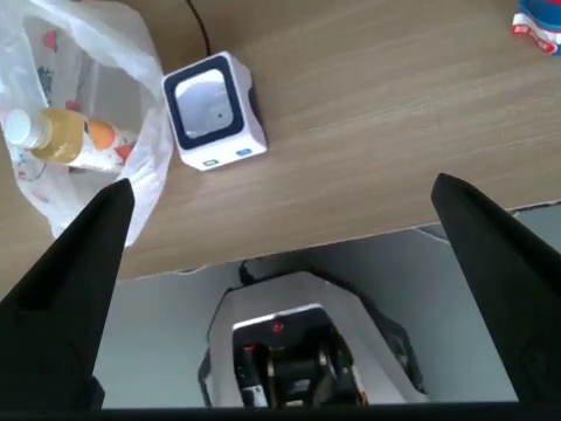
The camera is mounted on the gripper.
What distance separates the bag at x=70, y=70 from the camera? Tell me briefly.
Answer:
Roughly 21.1 inches from the viewpoint.
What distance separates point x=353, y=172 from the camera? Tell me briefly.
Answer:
Roughly 17.4 inches from the viewpoint.
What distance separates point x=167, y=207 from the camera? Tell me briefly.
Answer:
Roughly 19.9 inches from the viewpoint.
